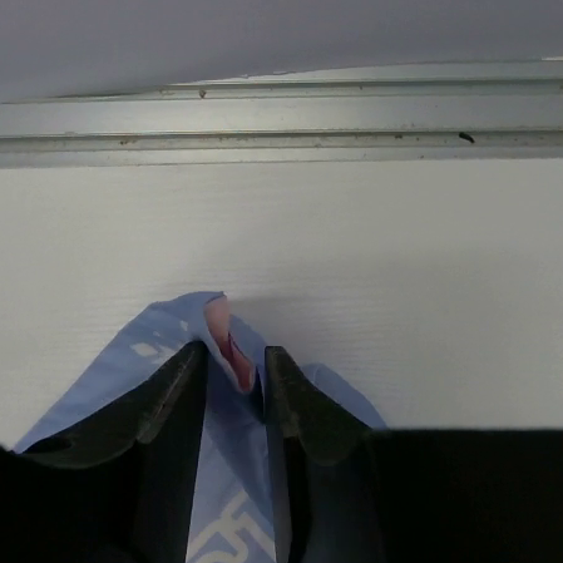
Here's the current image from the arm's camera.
1. Q: lateral offset of the cloth at [231, 542] from the end effector's fingertips.
4 mm left
